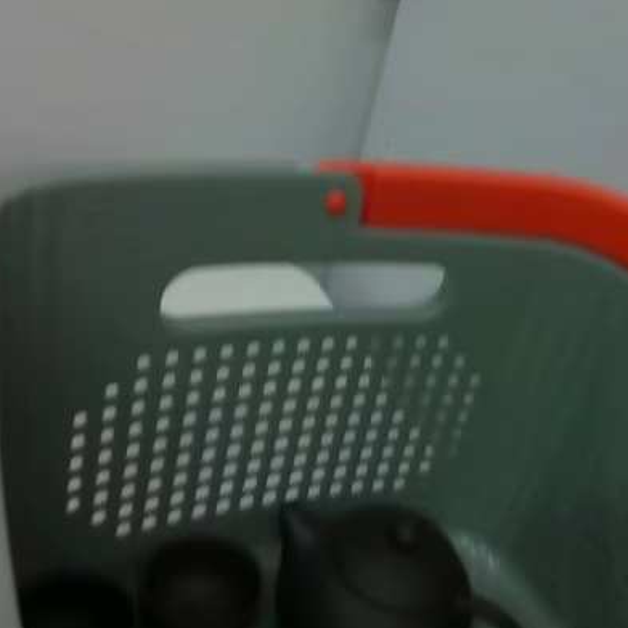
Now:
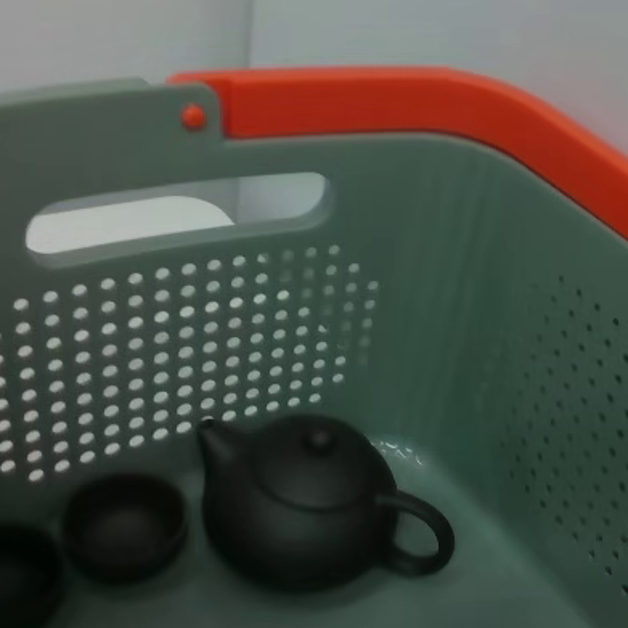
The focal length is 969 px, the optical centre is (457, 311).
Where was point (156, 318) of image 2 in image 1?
[264, 389]
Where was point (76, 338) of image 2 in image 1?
[187, 400]
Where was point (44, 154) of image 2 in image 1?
[194, 224]
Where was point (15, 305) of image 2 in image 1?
[138, 363]
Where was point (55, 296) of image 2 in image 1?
[176, 357]
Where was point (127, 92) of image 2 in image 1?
[281, 173]
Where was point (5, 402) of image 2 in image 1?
[109, 454]
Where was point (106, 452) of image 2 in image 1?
[192, 514]
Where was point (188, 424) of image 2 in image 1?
[274, 495]
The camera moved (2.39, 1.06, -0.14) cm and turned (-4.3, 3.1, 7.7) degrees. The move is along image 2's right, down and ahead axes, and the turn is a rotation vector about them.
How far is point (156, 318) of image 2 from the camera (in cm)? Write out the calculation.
Match in image 1: (264, 389)
Lens distortion: small
Without the rotation = (264, 389) rotated by (4.3, -3.1, -7.7) degrees = (217, 346)
Disparity in x = 217 - 156 = 61 px
Pixels from centre = 217 - 457 = -240 px
Depth = (focal length * move right - pixels from centre * move ahead) / disparity = (969 * 2.39 - (-240) * (-0.14)) / 61 = (2315.91 - 33.6) / 61 = 2282.31 / 61 = 37.4 cm
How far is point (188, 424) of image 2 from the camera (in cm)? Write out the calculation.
Match in image 1: (274, 495)
Lens distortion: small
Without the rotation = (274, 495) rotated by (4.3, -3.1, -7.7) degrees = (243, 449)
Disparity in x = 243 - 188 = 55 px
Pixels from centre = 243 - 457 = -214 px
Depth = (focal length * move right - pixels from centre * move ahead) / disparity = (969 * 2.39 - (-214) * (-0.14)) / 55 = (2315.91 - 29.96) / 55 = 2285.95 / 55 = 41.6 cm
